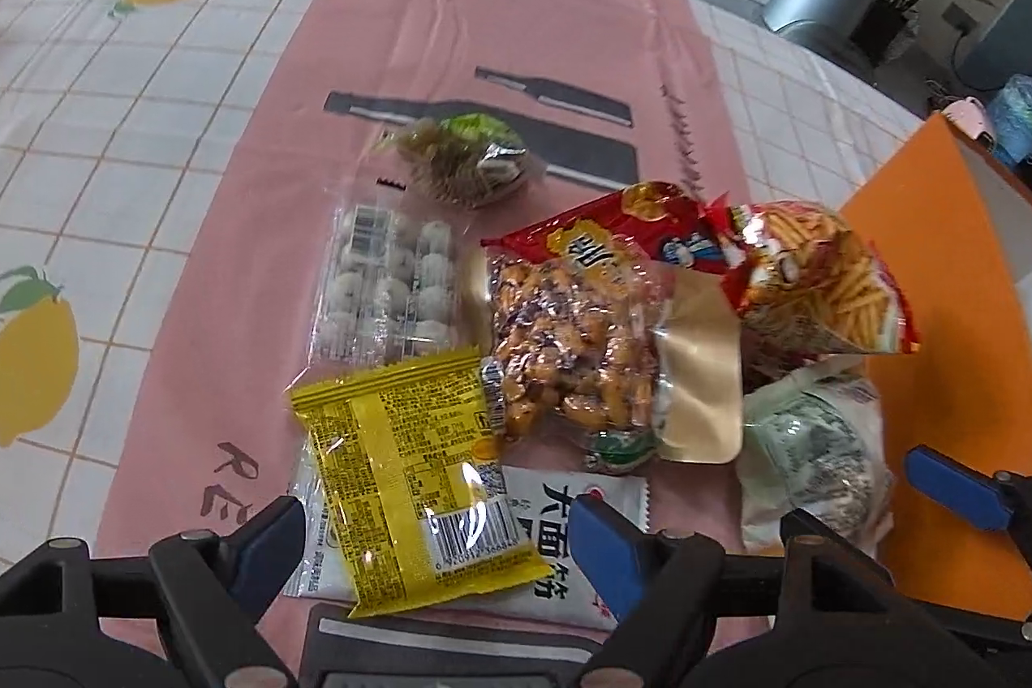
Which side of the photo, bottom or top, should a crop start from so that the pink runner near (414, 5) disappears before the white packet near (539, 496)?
Top.
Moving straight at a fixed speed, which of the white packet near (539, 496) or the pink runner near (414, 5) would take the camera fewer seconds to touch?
The white packet.
